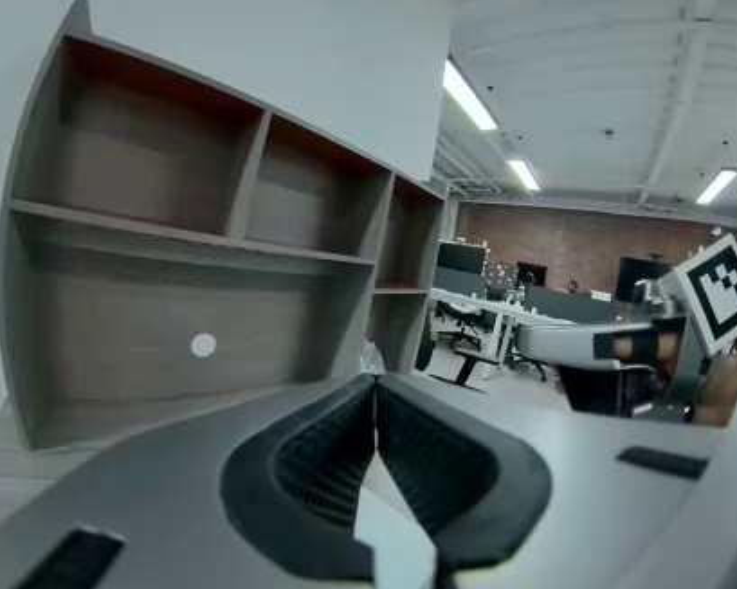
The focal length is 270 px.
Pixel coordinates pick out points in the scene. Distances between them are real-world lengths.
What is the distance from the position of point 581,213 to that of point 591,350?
5.608 m

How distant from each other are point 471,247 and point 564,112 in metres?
1.835

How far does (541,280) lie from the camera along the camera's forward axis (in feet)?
14.182

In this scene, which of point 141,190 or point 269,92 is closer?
point 141,190

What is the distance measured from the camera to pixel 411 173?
2.663ft

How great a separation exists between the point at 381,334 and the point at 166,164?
2.420 feet

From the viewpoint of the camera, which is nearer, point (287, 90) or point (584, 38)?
point (287, 90)

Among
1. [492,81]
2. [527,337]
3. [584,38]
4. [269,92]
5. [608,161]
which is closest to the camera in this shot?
[527,337]

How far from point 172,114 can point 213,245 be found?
0.812 ft

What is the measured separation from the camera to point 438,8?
0.695 meters

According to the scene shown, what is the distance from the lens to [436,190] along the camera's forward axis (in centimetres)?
75.3

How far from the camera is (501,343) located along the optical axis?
3171mm

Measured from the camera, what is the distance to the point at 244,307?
54.6 cm

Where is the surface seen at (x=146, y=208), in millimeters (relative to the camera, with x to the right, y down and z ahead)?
(-371, -130, 361)

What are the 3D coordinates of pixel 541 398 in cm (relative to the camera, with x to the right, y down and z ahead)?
(161.7, 103.9, 232.6)

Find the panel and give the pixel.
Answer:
[393,550]

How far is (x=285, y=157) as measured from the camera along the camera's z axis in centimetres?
51.0

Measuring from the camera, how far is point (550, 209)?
4404mm
